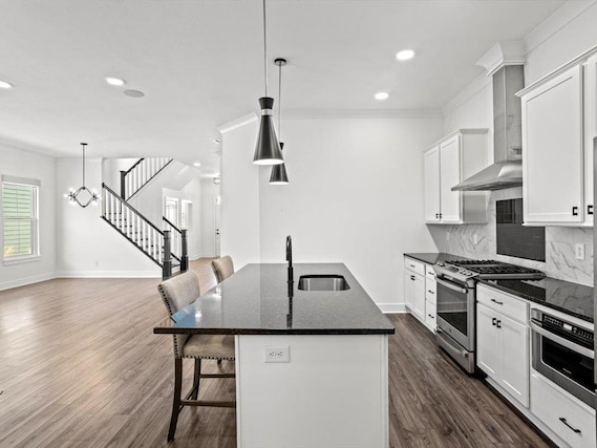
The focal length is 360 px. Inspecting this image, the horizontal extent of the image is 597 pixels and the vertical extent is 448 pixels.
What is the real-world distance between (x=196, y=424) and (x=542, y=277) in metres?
2.82

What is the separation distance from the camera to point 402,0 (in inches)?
99.2

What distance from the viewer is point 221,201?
5.40 meters

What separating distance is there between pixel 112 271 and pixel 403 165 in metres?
7.24

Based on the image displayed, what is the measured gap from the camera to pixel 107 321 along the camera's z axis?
4.91 m

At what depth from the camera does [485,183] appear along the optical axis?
3.17m

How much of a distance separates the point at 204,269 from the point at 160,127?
5.15 meters

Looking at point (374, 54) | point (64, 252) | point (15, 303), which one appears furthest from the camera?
point (64, 252)

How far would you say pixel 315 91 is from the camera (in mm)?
4298

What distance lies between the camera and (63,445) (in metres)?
2.23

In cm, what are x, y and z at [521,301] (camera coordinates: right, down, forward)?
(144, 50, 227)

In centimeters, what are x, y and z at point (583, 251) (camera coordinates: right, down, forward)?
(201, 19, 248)

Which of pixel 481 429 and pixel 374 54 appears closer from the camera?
pixel 481 429

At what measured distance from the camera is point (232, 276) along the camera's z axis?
305 centimetres

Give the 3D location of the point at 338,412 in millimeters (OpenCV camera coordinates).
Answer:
(184, 867, 1633)

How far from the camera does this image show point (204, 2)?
2535 millimetres

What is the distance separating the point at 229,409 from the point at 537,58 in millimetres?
3775

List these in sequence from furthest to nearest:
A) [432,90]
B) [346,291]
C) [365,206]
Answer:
[365,206]
[432,90]
[346,291]

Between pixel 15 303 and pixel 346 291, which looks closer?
pixel 346 291

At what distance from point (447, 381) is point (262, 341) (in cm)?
209

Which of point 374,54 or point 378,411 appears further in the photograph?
point 374,54

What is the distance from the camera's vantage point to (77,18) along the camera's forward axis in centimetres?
272

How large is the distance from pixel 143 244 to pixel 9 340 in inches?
184
